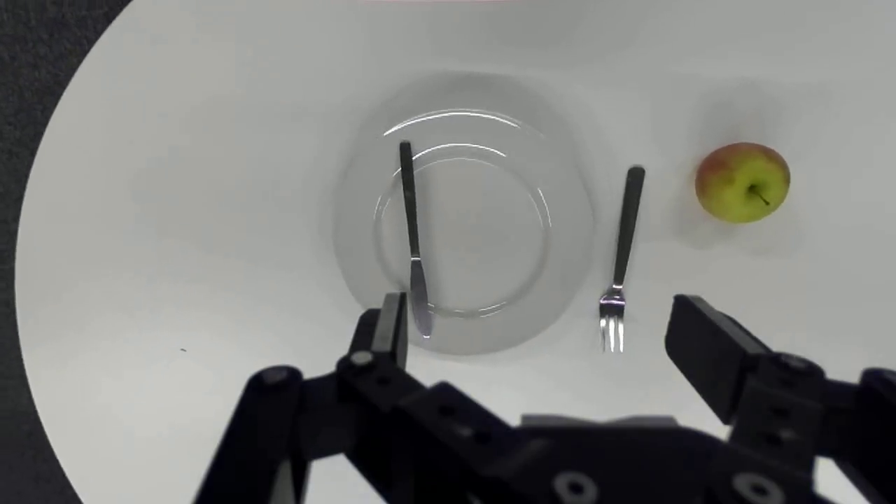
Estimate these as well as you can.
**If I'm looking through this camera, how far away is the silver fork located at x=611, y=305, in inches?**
The depth is 19 in.

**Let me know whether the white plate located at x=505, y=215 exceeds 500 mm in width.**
no

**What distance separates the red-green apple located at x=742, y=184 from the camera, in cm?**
I'd say 38 cm.

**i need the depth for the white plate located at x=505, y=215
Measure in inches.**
The depth is 18 in.

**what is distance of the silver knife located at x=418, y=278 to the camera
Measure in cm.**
It's 48 cm away.

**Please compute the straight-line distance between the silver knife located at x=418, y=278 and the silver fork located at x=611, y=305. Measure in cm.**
approx 20 cm

